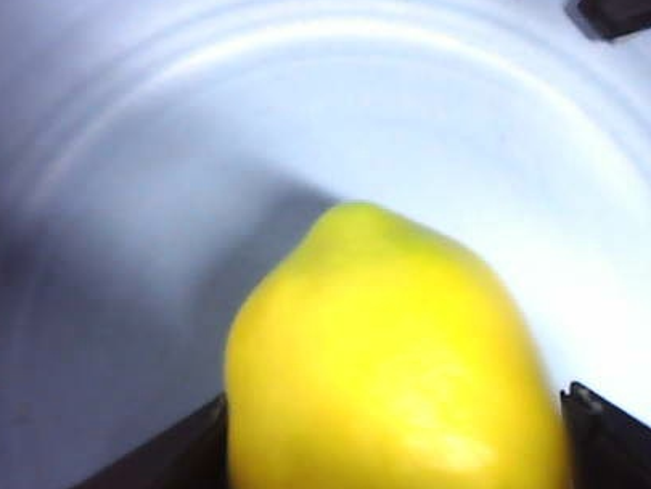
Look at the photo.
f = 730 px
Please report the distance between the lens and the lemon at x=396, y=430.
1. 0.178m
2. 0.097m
2. 0.097m
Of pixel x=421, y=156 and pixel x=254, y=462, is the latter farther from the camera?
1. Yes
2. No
2. No
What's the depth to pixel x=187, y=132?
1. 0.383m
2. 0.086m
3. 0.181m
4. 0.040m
3. 0.181m
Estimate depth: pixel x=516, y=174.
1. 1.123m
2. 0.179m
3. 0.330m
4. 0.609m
2. 0.179m
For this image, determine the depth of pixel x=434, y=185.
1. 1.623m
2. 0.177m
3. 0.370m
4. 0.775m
2. 0.177m
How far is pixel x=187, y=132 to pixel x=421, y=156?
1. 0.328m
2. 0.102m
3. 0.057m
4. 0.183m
3. 0.057m
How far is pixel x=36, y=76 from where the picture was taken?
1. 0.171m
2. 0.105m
1. 0.171m
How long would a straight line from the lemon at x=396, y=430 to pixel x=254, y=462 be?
0.023m.
